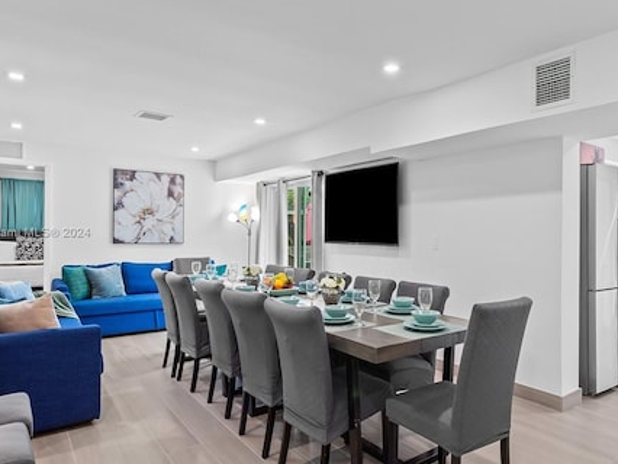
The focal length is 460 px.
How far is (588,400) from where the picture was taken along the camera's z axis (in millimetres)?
3501

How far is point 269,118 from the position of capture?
5.07m

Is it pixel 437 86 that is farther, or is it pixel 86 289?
pixel 86 289

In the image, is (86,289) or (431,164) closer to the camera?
(431,164)

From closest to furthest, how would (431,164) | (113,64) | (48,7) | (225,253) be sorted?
(48,7), (113,64), (431,164), (225,253)

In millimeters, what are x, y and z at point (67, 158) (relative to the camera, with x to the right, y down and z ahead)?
(-3368, -1040, 7064)

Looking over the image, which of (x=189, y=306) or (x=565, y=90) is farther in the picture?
(x=189, y=306)

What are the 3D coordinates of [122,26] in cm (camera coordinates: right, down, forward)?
(-110, -124, 296)

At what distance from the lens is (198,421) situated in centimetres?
343

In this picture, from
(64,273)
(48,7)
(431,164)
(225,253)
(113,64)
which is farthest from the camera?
(225,253)

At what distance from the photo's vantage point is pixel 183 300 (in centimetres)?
394

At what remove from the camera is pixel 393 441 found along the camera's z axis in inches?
93.4

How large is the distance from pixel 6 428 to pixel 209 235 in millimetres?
6108

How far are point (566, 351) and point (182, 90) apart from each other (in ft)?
12.7

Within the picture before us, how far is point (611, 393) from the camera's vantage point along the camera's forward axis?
11.9ft

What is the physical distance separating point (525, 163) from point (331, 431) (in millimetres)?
2676

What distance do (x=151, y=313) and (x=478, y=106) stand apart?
500 cm

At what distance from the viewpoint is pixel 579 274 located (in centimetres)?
358

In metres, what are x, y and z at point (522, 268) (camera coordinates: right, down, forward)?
(1.80, 0.31, 3.67)

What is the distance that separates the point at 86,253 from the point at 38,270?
214cm

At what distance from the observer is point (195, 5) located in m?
2.63

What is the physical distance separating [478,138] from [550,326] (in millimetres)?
1633

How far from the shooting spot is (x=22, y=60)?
11.9ft
